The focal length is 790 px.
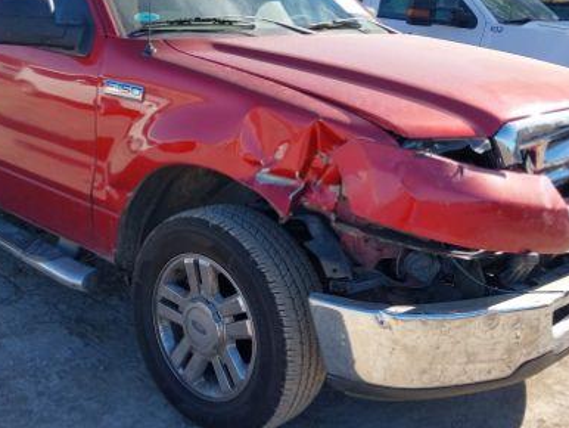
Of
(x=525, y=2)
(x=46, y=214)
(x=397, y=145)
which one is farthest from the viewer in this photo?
(x=525, y=2)

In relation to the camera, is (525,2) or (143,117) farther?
(525,2)

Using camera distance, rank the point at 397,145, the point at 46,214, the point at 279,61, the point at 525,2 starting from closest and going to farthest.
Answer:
the point at 397,145 < the point at 279,61 < the point at 46,214 < the point at 525,2

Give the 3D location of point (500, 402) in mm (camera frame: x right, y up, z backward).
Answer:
(922, -804, -3558)

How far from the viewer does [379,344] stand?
2.49 meters

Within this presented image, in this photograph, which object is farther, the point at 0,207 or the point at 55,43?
the point at 0,207

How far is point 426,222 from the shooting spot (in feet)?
7.78

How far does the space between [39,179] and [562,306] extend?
232 cm

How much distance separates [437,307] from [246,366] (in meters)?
0.76

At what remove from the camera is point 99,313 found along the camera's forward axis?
161 inches

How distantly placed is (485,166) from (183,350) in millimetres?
1346

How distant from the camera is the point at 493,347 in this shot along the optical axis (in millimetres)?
2575

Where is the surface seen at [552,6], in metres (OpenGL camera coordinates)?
(4.54, 3.54, -13.78)

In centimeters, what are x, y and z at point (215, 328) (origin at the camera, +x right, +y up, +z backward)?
(-25, -42, -293)

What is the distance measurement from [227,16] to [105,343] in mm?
1636

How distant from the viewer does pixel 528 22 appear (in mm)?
8012

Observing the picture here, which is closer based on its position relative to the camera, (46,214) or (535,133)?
(535,133)

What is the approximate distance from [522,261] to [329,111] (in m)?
0.83

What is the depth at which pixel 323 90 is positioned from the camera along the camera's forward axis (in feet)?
8.95

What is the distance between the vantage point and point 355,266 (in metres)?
2.82

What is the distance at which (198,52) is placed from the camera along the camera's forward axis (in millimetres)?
3139

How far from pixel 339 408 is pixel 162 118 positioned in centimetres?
143

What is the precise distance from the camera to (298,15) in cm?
387
